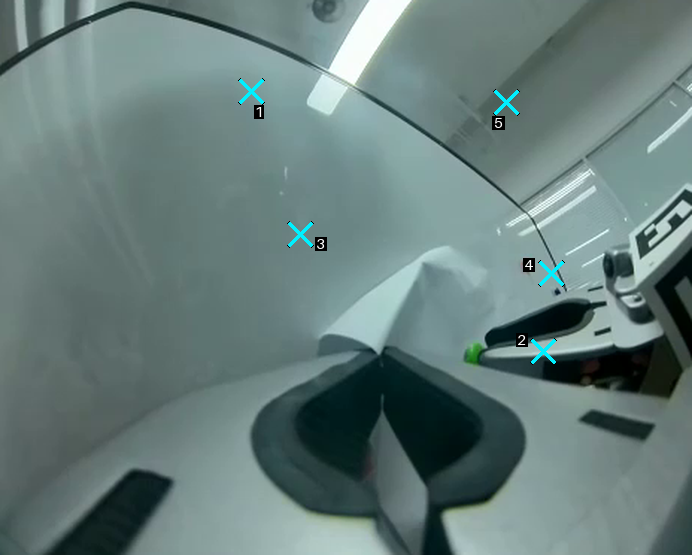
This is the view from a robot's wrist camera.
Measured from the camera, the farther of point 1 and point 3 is point 1.
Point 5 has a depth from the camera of 143.5 centimetres.
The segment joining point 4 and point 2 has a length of 57.0 centimetres.
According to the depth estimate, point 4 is 47.2 centimetres from the camera.
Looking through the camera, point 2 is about 10.9 centimetres away.
